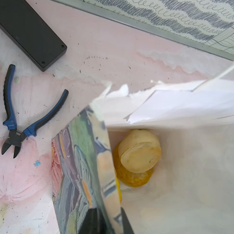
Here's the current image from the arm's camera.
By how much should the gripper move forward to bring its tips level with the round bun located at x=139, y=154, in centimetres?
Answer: 16.0
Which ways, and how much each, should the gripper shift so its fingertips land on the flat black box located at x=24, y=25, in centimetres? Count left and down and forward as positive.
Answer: [14.9, -11.2, 28.0]
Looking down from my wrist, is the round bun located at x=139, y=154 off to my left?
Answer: No
